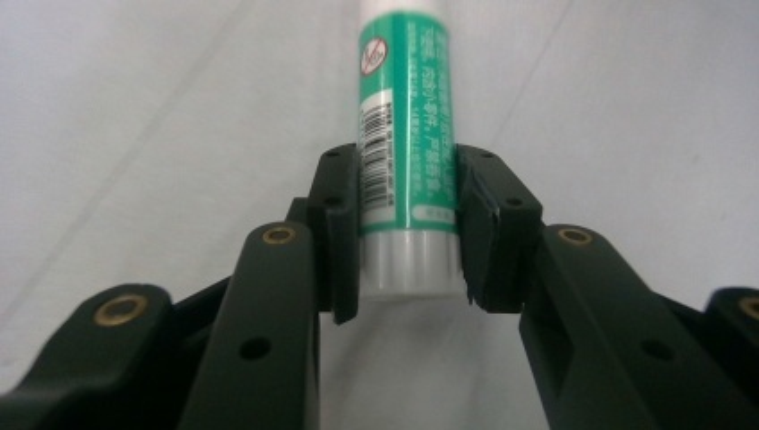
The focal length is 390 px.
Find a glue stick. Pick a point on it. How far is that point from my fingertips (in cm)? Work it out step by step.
Where the fingertips would meet: at (396, 198), depth ~ 10.8 cm
Glue stick: at (407, 147), depth ~ 8.3 cm
Ahead = object depth - fingertip depth = 8.3 - 10.8 = -2.5 cm
Right of the fingertips ~ 0.1 cm
Down from the fingertips ~ -1.0 cm
Straight-line distance = sqrt(ahead**2 + right**2 + down**2) = sqrt((-2.5)**2 + 0.1**2 + (-1.0)**2) = 2.7 cm
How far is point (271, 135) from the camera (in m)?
0.120
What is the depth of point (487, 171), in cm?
8.3
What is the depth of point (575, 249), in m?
0.071
